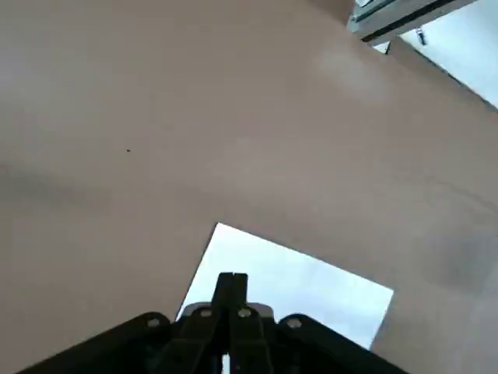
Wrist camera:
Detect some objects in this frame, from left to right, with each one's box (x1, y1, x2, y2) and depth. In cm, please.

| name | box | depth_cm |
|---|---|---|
| white paper sheet | [179, 224, 393, 348] | 41.5 |
| white paper sheet | [401, 0, 498, 108] | 45.4 |

